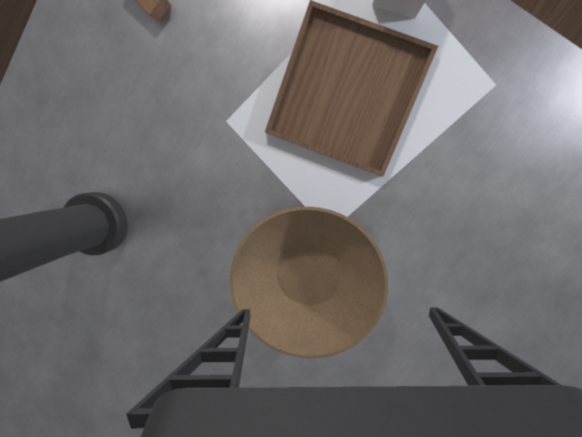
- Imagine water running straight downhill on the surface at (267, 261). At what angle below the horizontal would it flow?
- 35 deg
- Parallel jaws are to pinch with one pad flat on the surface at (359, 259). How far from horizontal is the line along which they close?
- 52 deg
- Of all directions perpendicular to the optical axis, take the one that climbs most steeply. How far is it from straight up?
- 79 deg
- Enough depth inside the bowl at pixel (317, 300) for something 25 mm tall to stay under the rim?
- Yes
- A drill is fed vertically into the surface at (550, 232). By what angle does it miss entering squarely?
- 0 deg
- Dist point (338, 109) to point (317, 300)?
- 257 mm
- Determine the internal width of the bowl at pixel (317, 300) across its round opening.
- 190 mm
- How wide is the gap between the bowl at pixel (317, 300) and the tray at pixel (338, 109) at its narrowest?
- 70 mm
